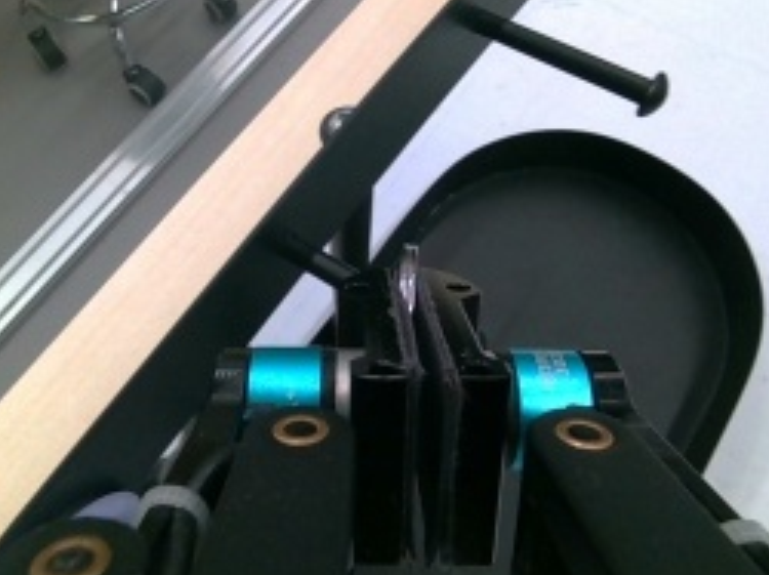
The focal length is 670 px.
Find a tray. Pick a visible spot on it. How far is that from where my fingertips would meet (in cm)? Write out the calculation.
Where the fingertips would meet: pixel (395, 336), depth: about 11.4 cm
Tray: pixel (684, 247), depth: about 31.6 cm
Ahead = object depth - fingertip depth = 31.6 - 11.4 = 20.2 cm
Right of the fingertips: about 15.5 cm
Down from the fingertips: about -2.9 cm
Straight-line distance = sqrt(ahead^2 + right^2 + down^2) = sqrt(20.2^2 + 15.5^2 + (-2.9)^2) = 25.6 cm
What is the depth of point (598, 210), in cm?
32.6
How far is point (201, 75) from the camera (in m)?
1.22
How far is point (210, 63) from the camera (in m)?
1.23
